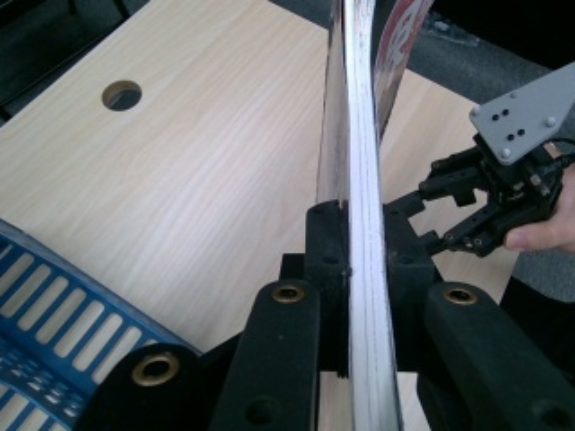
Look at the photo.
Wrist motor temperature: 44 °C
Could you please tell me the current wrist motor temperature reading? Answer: 44 °C
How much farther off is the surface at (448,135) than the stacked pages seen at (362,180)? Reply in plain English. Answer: Relative to the camera, the surface at (448,135) is deeper than the stacked pages seen at (362,180) by 0.395 m.
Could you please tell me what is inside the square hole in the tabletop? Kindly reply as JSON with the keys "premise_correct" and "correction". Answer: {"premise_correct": false, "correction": "The hole in the tabletop is round, not square."}
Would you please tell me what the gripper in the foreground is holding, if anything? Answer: A book or similar bound pages
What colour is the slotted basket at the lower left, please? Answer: Blue
